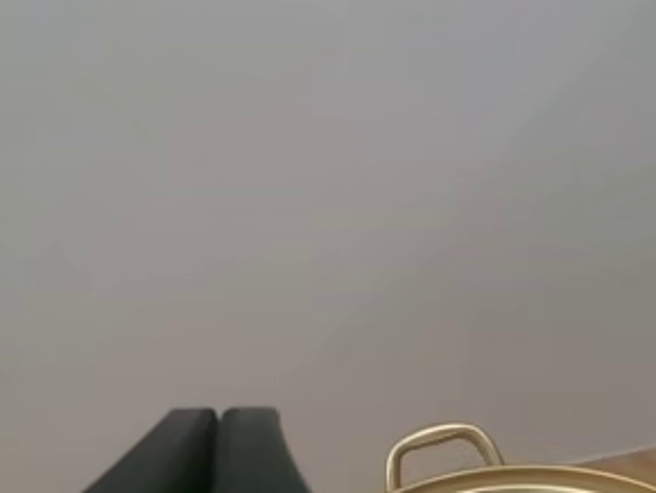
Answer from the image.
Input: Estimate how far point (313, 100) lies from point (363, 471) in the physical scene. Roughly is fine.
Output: 22 centimetres.
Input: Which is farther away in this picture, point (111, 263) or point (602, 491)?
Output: Point (111, 263).
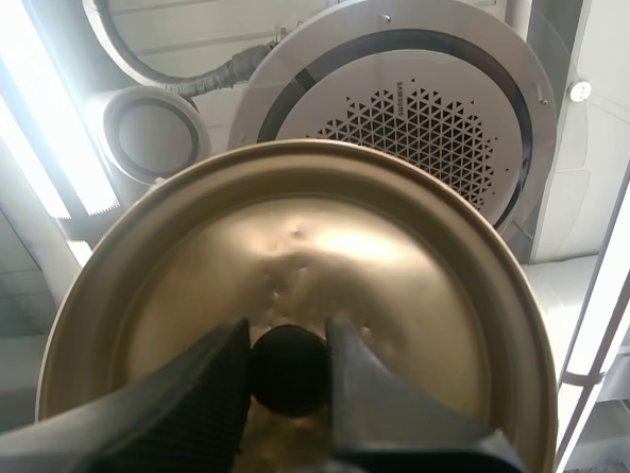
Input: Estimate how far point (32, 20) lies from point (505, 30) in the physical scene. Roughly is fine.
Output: 114 centimetres.
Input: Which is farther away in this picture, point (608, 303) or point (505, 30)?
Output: Point (608, 303).
